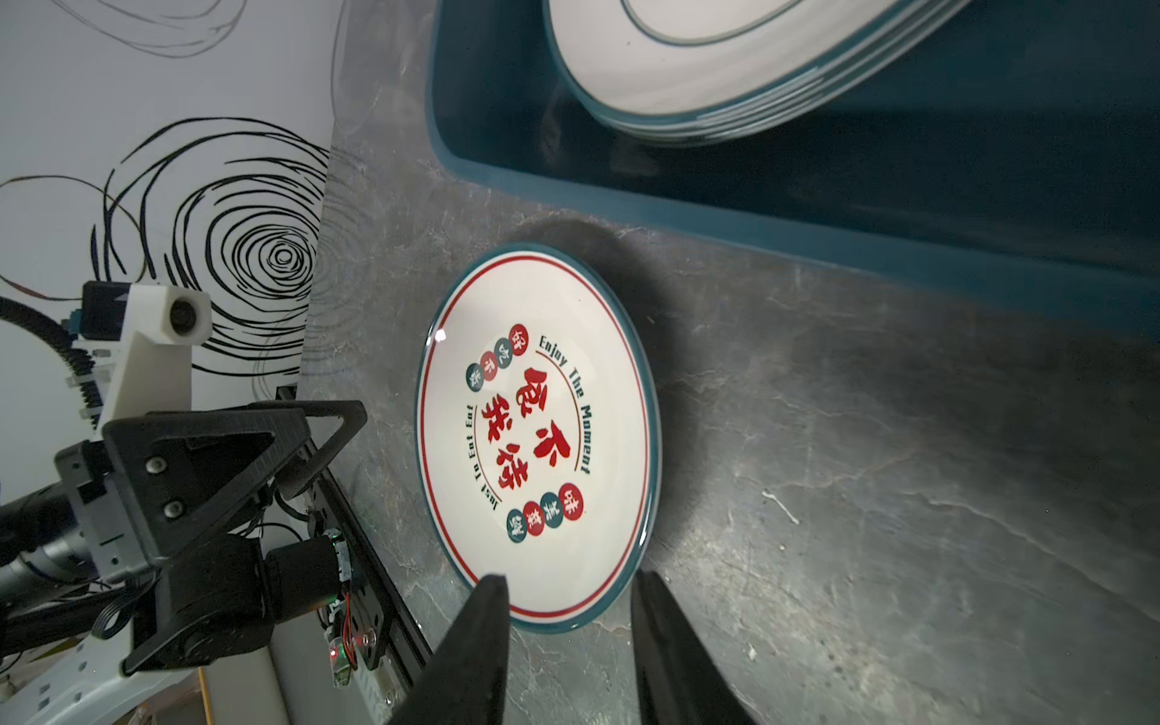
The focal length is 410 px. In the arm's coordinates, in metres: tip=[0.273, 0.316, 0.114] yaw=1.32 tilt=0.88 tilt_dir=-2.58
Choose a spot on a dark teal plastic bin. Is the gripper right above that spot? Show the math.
Dark teal plastic bin: at (973, 177)
Spot straight below the gripper: (724, 502)
Offset right in the image ≈ 0.081 m
Offset up in the image ≈ 0.103 m
Image right, in the arm's axes = (cos(yaw), sin(yaw)) = (cos(1.32), sin(1.32)) = (0.248, 0.969)
Image up, in the arm's axes = (-sin(yaw), cos(yaw)) = (-0.969, 0.248)
Move = offset right * image right + offset up * image up = 0.081 * (0.248, 0.969) + 0.103 * (-0.969, 0.248) = (-0.080, 0.104) m
Goal = tip + move = (0.273, 0.316) + (-0.080, 0.104) = (0.193, 0.420) m
Distance to move = sqrt((-0.080)^2 + 0.104^2) = 0.131 m
Lined up (within 0.02 m)? 0.131 >= 0.02, so no
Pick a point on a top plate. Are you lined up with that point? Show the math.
Top plate: at (538, 424)
Spot straight below the gripper: (724, 502)
Offset right in the image ≈ -0.105 m
Offset up in the image ≈ 0.029 m
Image right, in the arm's axes = (cos(yaw), sin(yaw)) = (cos(1.32), sin(1.32)) = (0.248, 0.969)
Image up, in the arm's axes = (-sin(yaw), cos(yaw)) = (-0.969, 0.248)
Move = offset right * image right + offset up * image up = -0.105 * (0.248, 0.969) + 0.029 * (-0.969, 0.248) = (-0.054, -0.095) m
Goal = tip + move = (0.273, 0.316) + (-0.054, -0.095) = (0.219, 0.221) m
Distance to move = sqrt((-0.054)^2 + (-0.095)^2) = 0.109 m
Lined up (within 0.02 m)? 0.109 >= 0.02, so no
